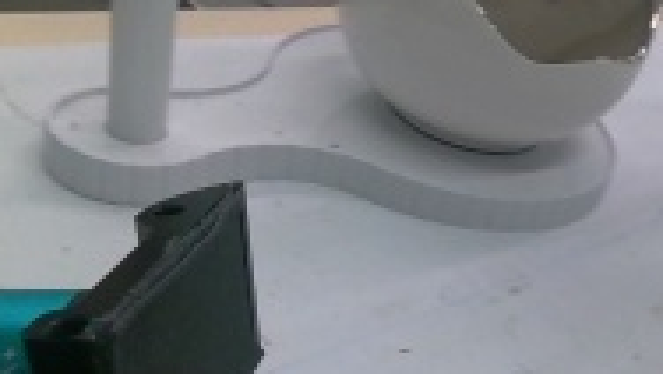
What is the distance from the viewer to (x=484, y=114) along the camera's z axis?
0.29 metres

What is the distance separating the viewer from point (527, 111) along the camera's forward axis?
0.29 metres

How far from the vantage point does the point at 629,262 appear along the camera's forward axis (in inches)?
11.92

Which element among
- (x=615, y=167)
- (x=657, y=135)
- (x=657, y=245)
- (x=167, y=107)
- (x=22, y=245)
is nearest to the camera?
(x=22, y=245)

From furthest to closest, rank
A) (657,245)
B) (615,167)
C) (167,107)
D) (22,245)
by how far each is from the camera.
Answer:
(615,167) > (657,245) > (167,107) > (22,245)

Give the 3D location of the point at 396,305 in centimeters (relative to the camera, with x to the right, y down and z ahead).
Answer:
(2.2, 3.9, 25.4)

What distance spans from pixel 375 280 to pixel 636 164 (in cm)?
19.3

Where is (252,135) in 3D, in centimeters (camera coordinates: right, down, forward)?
(-2.9, -1.9, 30.2)

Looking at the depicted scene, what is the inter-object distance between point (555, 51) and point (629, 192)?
0.09 m

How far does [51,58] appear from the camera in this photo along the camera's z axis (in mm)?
349

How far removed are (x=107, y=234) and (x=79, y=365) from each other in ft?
0.63

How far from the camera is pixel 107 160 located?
270 millimetres

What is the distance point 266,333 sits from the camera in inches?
9.15

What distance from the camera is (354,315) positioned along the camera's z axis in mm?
246

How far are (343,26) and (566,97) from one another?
94 mm

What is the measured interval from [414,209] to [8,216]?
138 millimetres

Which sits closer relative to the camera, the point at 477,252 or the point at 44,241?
the point at 44,241

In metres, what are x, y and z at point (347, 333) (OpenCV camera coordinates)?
(0.006, 0.045, 0.238)

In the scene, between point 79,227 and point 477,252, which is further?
point 477,252

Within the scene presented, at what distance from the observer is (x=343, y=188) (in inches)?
12.07

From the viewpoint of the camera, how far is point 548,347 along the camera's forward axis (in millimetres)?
248

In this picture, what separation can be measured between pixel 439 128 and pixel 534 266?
70 mm
